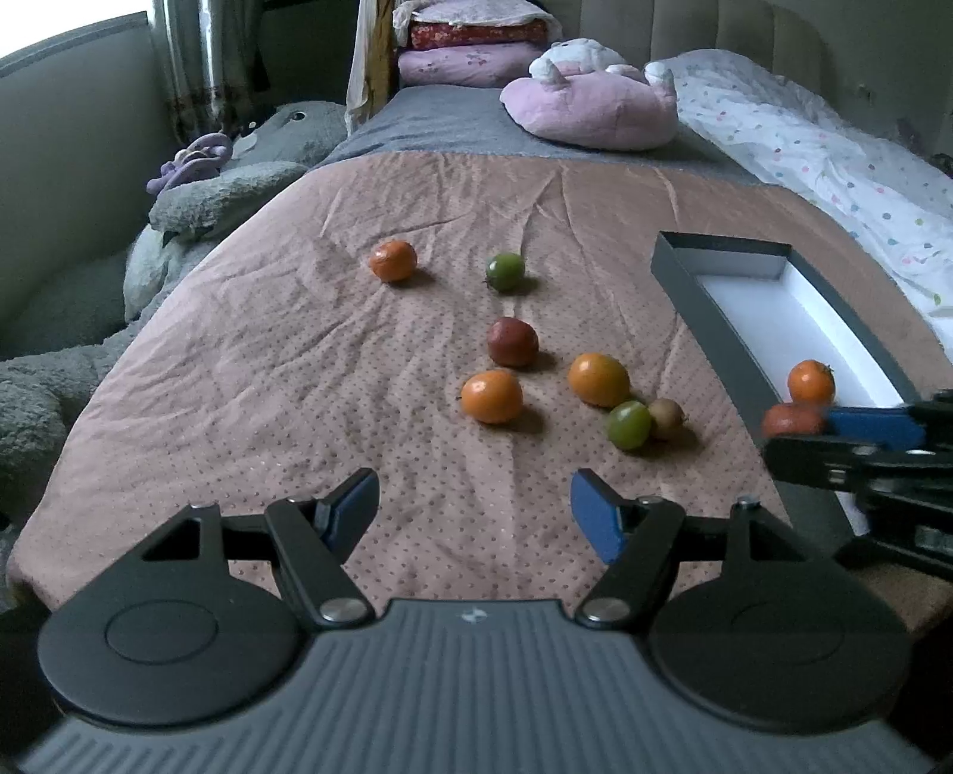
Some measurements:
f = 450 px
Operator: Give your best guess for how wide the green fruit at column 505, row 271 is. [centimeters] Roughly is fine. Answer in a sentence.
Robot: It measures about 3 cm.
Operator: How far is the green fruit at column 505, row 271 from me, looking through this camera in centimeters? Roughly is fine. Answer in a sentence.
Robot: The camera is 36 cm from the green fruit at column 505, row 271.
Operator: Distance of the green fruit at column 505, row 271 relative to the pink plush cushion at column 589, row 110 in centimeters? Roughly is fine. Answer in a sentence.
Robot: My estimate is 45 cm.
